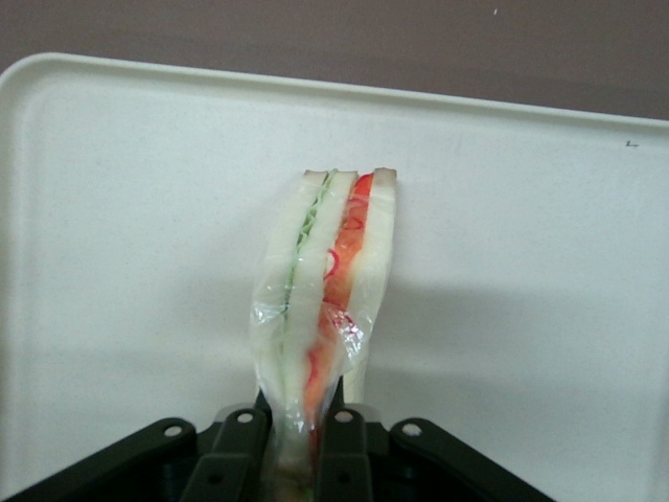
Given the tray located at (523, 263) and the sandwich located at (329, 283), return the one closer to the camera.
the sandwich

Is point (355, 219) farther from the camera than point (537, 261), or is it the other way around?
point (537, 261)

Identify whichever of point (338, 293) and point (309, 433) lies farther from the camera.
point (338, 293)

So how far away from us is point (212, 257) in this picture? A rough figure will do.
21 cm

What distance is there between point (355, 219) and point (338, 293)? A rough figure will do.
3 cm

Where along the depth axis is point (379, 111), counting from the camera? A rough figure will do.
21 cm

